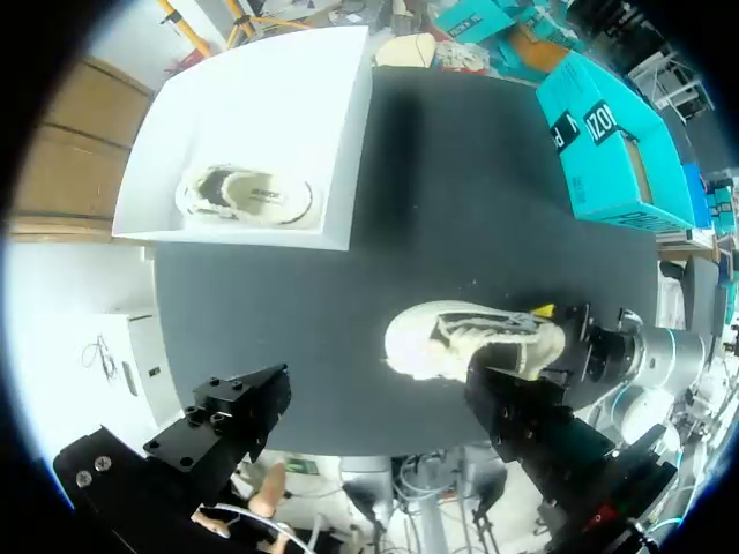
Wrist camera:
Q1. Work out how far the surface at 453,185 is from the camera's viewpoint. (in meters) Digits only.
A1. 0.320

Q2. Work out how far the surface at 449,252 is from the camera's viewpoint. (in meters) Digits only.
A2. 0.325

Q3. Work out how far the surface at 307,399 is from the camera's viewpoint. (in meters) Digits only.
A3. 0.341

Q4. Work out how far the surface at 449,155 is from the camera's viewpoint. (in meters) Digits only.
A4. 0.318

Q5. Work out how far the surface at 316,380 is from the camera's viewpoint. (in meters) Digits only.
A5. 0.339

